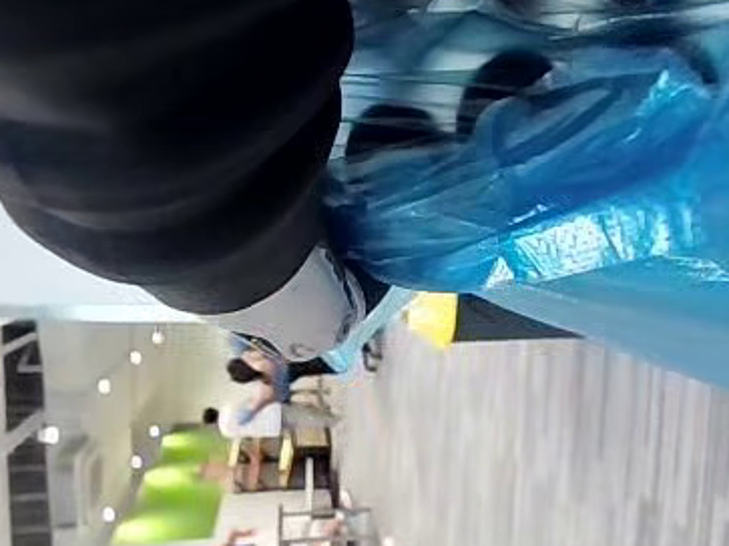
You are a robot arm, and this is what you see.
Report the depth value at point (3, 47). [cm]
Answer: 6.5 centimetres.
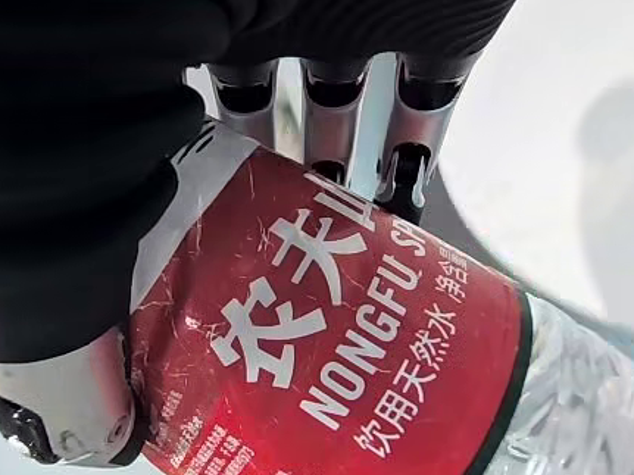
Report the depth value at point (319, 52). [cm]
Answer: 8.5 centimetres.
